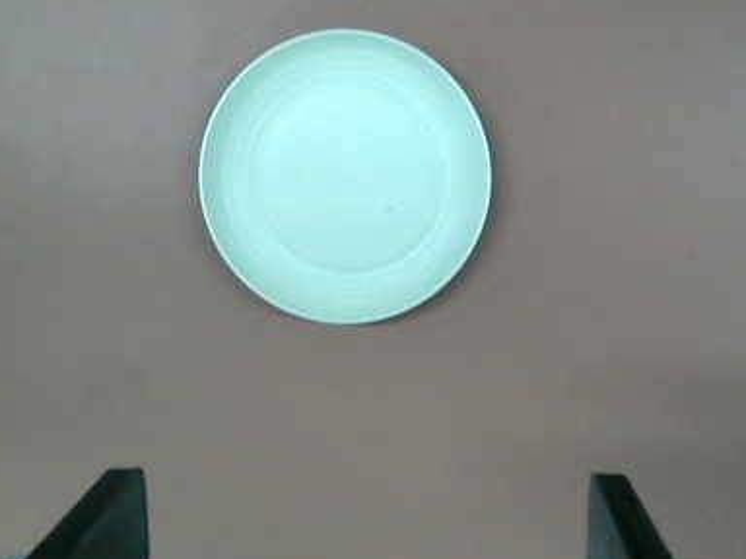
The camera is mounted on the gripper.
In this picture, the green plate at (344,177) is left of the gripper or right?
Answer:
left
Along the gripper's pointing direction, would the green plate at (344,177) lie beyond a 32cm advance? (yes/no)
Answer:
Yes.
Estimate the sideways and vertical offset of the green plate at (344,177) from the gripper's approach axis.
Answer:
4.9cm to the left and 4.0cm up.
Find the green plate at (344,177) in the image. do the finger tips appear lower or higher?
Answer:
Lower.
